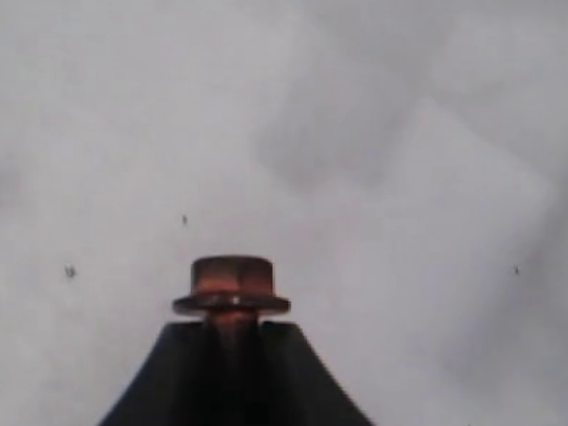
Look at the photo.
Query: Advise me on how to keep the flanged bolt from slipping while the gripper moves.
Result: Keep the jaws firmly closed around its shank, below the flange, and move smoothly.
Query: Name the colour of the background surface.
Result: Whitish grey
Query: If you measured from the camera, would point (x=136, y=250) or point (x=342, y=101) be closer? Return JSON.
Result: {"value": "point (x=136, y=250)"}
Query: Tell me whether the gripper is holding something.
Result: Yes, it is.
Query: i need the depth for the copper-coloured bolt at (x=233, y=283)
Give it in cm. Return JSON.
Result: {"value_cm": 11.1}
